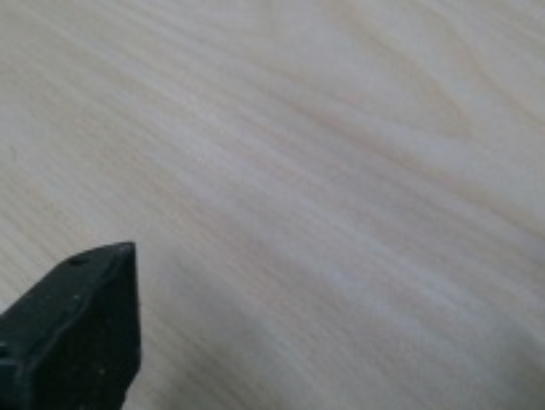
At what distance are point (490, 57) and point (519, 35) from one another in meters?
0.011

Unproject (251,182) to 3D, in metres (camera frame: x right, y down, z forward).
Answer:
(-0.005, -0.005, 0.130)

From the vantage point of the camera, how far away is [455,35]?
0.485ft

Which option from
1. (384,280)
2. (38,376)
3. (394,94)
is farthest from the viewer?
(394,94)

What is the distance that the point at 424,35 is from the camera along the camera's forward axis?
14.9 centimetres

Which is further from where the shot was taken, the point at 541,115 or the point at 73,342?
the point at 541,115

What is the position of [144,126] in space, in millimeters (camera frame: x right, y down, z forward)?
(-30, -18, 139)

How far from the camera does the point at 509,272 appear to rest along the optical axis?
0.374 ft

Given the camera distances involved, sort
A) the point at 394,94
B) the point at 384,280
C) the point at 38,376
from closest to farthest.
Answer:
the point at 38,376 < the point at 384,280 < the point at 394,94

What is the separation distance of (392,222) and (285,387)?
0.041m

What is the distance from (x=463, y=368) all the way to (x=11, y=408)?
0.078m

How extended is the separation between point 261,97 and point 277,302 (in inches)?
2.09

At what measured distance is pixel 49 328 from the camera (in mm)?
65

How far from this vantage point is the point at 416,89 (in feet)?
0.459

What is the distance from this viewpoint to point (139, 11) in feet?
0.523

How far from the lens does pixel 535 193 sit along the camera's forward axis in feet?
0.404

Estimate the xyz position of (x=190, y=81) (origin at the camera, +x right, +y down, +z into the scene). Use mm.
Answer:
(-20, -31, 146)

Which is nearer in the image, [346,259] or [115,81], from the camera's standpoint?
[346,259]

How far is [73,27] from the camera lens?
158 millimetres

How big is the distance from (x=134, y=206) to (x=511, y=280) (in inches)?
3.19

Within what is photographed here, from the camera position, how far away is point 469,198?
12.4 cm

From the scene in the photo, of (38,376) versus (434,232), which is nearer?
(38,376)

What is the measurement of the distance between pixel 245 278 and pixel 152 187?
0.031m
